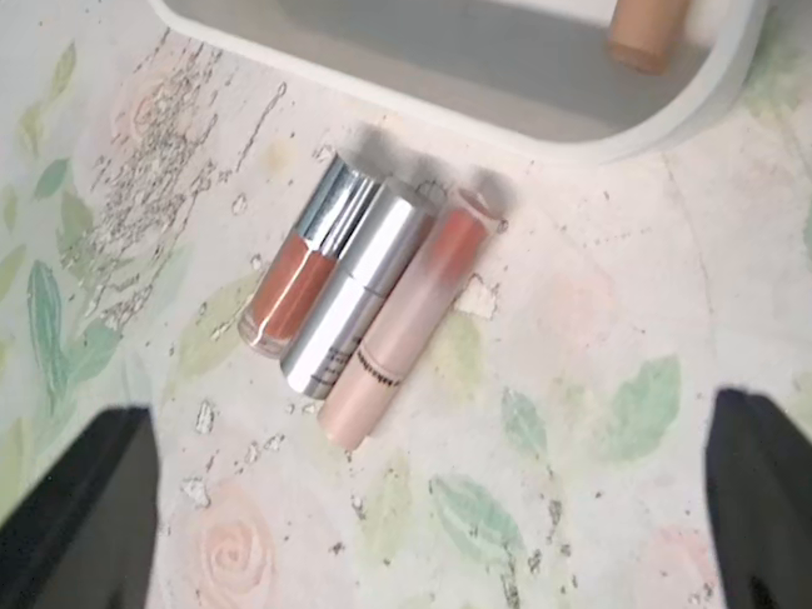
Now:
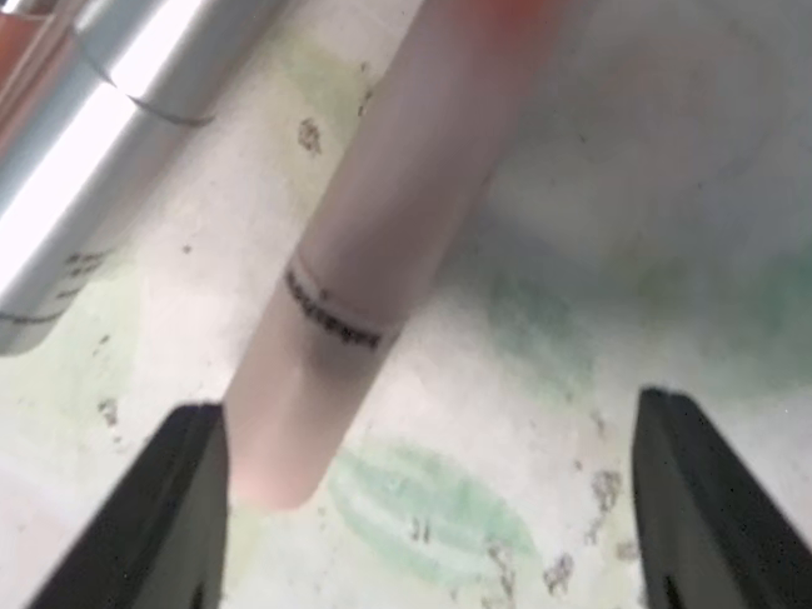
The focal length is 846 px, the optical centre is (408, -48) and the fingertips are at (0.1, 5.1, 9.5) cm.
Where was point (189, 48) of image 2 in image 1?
[384, 264]
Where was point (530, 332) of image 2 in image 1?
[519, 420]
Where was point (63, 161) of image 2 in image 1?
[336, 313]
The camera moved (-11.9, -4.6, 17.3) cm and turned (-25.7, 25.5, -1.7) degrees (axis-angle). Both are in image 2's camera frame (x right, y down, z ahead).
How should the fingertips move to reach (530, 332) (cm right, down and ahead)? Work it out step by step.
Same point in image 1: (519, 420)
Lens distortion: small
Corrected for the turn = (519, 420) rotated by (25.7, -25.5, 1.7) degrees = (129, 2)
Parallax in x = 129 - 530 = -401 px
Pixels from centre = 129 - 408 = -279 px
Depth = (focal length * move right - pixels from centre * move ahead) / parallax = (846 * (-11.9) - (-279) * 17.3) / (-401) = (-10067.4 - (-4826.7)) / (-401) = -5240.7 / (-401) = 13.1 cm
Right of the camera ≈ 1.9 cm
Down from the camera ≈ 5.5 cm
From the fingertips = (right, down, depth) - fingertips = (1.9, 5.5, 13.1) - (0.1, 5.1, 9.5) = (1.8, 0.4, 3.6) cm
Between the fingers? no
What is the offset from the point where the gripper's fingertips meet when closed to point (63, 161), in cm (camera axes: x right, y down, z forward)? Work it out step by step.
Same point in image 1: (336, 313)
Lens distortion: small, but non-square pixels can throw off triangulation
Estimated depth ≈ 11.3 cm
Right of the camera ≈ -4.6 cm
Down from the camera ≈ 2.6 cm
From the fingertips = (right, down, depth) - fingertips = (-4.6, 2.6, 11.3) - (0.1, 5.1, 9.5) = (-4.7, -2.5, 1.8) cm
Between the fingers? no
